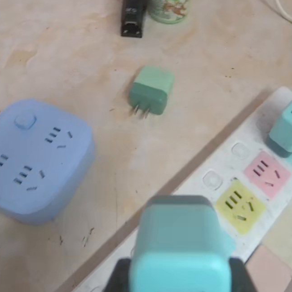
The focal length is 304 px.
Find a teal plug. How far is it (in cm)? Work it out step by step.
Position in the image: (176, 249)
Opposite edges: (128, 286), (231, 287)
Span in pixels = √((231 − 128)² + (287 − 286)²) = 103 px
Actual span ≈ 2.5 cm
Distance from the camera = focal length × actual span / span in pixels = 304 × 2.5 / 103 = 7.4 cm
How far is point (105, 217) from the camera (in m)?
0.279
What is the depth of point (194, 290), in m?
0.074
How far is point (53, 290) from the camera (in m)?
0.243
